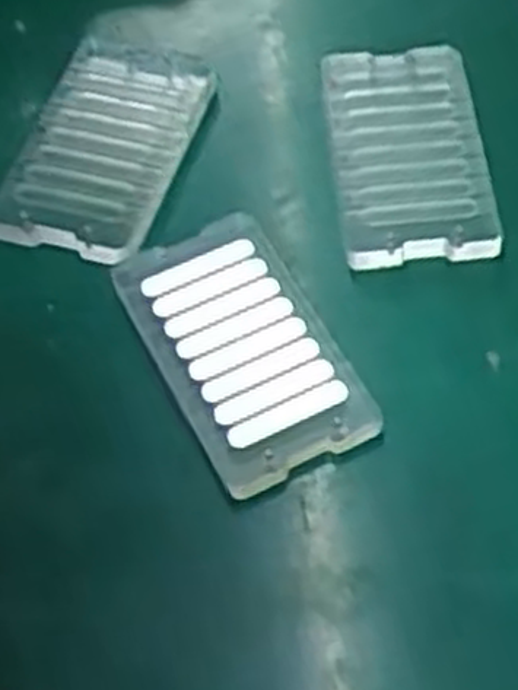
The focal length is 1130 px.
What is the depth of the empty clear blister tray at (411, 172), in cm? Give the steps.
Endpoints: (419, 47), (451, 262)
Real size ≈ 10.1 cm
Apparent size = √((451 − 419)² + (262 − 47)²) = 217 px
Distance = focal length × real size / apparent size = 1130 × 10.1 / 217 = 52.6 cm
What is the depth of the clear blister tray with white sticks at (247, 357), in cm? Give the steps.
Endpoints: (154, 247), (285, 481)
Real size ≈ 11.1 cm
Apparent size = √((285 − 154)² + (481 − 247)²) = 268 px
Distance = focal length × real size / apparent size = 1130 × 11.1 / 268 = 46.8 cm
